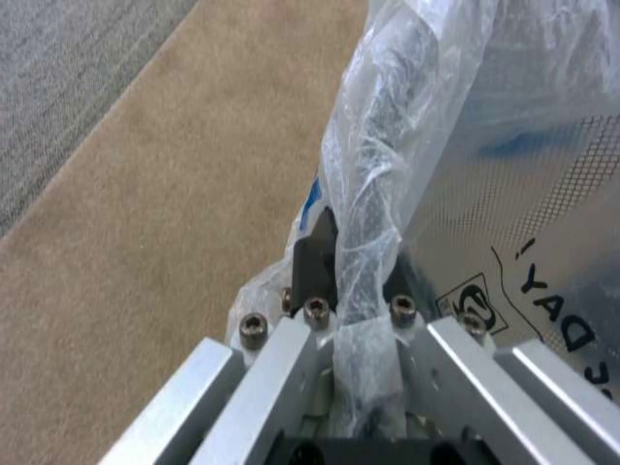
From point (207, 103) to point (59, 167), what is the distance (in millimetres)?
219

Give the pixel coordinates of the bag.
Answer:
[369,270]

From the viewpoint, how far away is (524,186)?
190mm

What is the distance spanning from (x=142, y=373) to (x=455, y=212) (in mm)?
347

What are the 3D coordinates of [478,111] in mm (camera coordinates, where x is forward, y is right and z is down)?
(174, 91, -51)

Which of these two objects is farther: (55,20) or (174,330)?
(55,20)

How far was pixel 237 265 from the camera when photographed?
1.374 ft

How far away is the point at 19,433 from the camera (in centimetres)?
31.6

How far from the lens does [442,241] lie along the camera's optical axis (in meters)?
0.217

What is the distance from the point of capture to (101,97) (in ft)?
1.604

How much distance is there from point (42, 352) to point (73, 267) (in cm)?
7.8

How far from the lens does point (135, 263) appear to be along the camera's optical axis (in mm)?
398

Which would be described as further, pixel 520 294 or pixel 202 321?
pixel 202 321

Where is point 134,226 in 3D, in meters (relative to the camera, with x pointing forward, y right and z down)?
(0.416, -0.236, -0.008)

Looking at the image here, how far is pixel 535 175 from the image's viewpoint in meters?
0.186

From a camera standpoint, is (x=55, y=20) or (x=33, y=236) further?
(x=55, y=20)

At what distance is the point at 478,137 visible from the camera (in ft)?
0.606

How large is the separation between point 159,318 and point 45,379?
12.0cm
